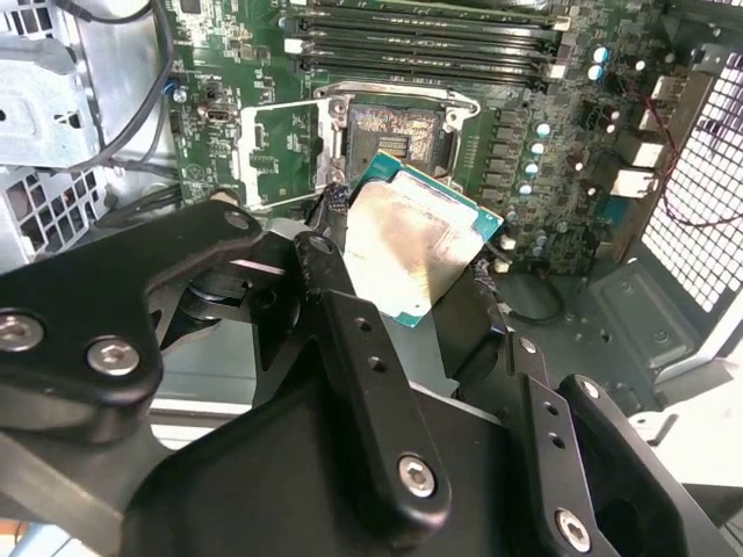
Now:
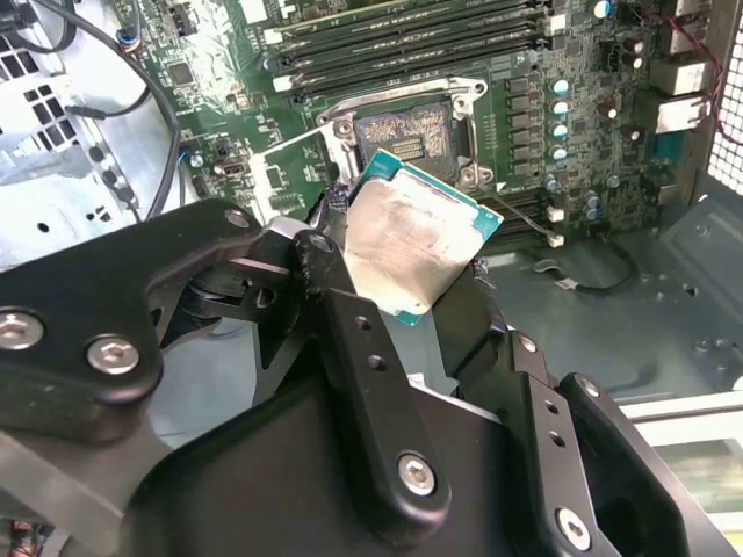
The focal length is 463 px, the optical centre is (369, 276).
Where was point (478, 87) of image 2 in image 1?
[472, 108]
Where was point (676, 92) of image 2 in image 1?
[634, 163]
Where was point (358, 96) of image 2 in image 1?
[360, 82]
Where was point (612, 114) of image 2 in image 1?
[578, 167]
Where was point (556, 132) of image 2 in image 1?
[527, 169]
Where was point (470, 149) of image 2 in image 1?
[449, 162]
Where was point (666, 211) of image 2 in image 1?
[598, 265]
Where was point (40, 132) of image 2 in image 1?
[14, 12]
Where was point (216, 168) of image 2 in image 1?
[199, 110]
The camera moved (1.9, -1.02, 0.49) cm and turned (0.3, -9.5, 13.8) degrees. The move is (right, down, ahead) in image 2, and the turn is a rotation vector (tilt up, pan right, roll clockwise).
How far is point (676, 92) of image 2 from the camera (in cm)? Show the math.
In image 1: (634, 163)
Lens distortion: small
Corrected for the turn = (634, 163) rotated by (-0.3, 9.5, -13.8) degrees = (706, 76)
Parallax in x = 706 - 676 = 30 px
Pixels from centre = 706 - 369 = 337 px
Depth = (focal length * move right - pixels from centre * move ahead) / parallax = (463 * 1.9 - 337 * 0.49) / 30 = (879.7 - 165.13) / 30 = 714.57 / 30 = 23.8 cm
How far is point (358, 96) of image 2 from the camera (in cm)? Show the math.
In image 1: (360, 82)
Lens distortion: small
Corrected for the turn = (360, 82) rotated by (-0.3, 9.5, -13.8) degrees = (390, 83)
Parallax in x = 390 - 358 = 32 px
Pixels from centre = 390 - 369 = 21 px
Depth = (focal length * move right - pixels from centre * move ahead) / parallax = (463 * 1.9 - 21 * 0.49) / 32 = (879.7 - 10.29) / 32 = 869.41 / 32 = 27.2 cm
